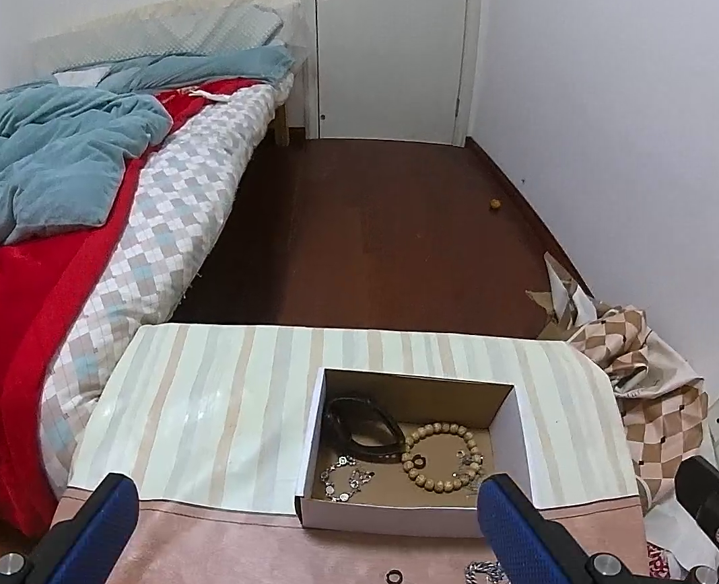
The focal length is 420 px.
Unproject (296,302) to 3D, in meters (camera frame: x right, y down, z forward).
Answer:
(-0.179, 0.029, 1.174)

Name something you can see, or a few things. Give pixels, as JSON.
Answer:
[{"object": "small silver bracelet", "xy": [346, 481]}]

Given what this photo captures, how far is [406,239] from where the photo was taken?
1469mm

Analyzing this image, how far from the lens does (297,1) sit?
5.493ft

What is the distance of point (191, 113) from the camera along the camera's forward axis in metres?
1.074

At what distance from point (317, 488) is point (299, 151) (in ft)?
6.663

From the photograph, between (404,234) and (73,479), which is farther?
(404,234)

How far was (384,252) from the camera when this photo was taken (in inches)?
55.05

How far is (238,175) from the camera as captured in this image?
89.2cm

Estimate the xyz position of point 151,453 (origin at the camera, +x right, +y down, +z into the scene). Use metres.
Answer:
(-0.194, 0.147, 0.328)

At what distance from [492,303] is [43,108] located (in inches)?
54.31

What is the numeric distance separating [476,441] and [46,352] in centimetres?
46.2

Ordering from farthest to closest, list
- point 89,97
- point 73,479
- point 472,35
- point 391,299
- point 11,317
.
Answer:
point 472,35
point 391,299
point 89,97
point 11,317
point 73,479

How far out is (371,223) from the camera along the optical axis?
154.3cm

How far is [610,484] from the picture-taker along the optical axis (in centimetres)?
33.5

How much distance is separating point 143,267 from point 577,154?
1354 mm

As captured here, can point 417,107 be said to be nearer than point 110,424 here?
No

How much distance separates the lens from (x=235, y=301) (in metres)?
1.160
